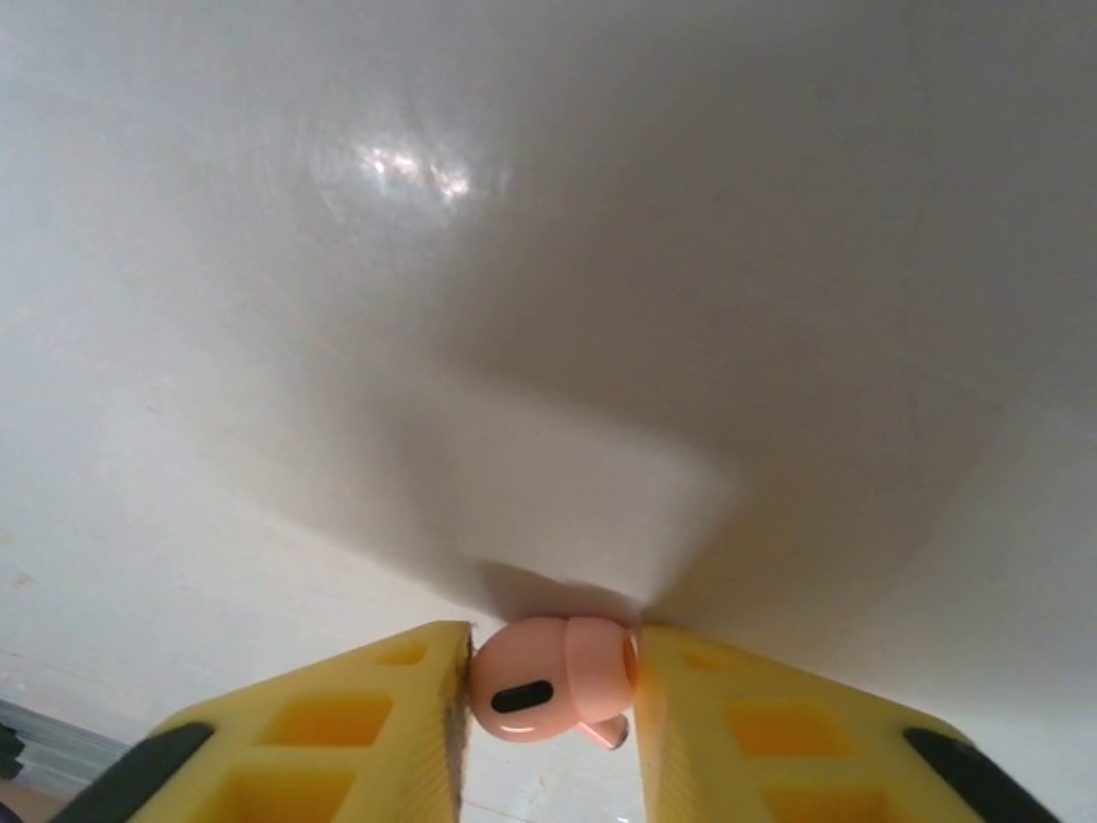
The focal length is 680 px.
The pink plastic earbud measures 1.5 cm across.
Tip to tip, the pink plastic earbud measures about 2.1 cm.
In this image, the depth of the pink plastic earbud is roughly 8.5 cm.
